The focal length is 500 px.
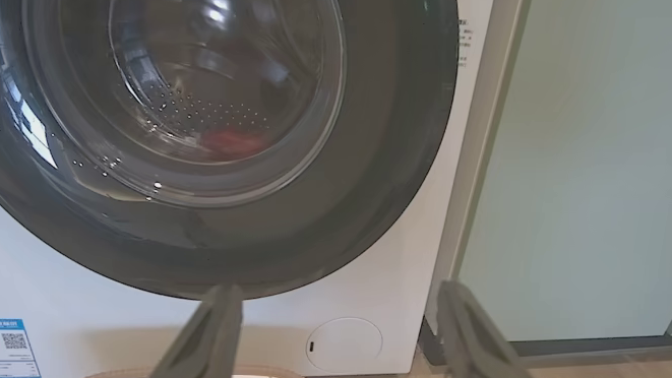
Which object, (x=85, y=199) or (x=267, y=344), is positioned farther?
(x=267, y=344)

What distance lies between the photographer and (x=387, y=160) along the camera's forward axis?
51.5cm

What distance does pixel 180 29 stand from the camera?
0.528 metres

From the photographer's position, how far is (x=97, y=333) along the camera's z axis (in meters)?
0.661

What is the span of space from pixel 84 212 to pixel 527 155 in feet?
1.717

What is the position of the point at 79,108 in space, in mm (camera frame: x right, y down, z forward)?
(-272, -85, 546)

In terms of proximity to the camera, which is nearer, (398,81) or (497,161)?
(398,81)

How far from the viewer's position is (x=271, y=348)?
70.6 cm

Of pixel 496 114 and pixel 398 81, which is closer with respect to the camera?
pixel 398 81

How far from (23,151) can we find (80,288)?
189mm

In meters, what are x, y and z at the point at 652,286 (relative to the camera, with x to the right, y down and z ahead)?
(0.504, 0.154, 0.759)

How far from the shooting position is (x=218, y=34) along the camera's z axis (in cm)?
53.0

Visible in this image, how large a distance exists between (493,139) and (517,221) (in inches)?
5.17

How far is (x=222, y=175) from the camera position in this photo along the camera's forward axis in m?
0.581

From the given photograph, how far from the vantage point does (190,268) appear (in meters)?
0.573

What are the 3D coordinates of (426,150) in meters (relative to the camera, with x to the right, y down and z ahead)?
(0.085, -0.035, 0.475)

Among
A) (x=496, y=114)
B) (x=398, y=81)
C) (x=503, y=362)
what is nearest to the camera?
(x=503, y=362)

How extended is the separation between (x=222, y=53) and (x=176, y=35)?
48mm

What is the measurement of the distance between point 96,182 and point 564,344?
0.757m

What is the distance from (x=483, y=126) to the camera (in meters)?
0.598

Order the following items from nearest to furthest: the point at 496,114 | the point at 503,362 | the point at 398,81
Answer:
the point at 503,362
the point at 398,81
the point at 496,114

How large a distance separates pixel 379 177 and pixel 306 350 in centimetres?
32.6

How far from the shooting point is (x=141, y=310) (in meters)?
0.652
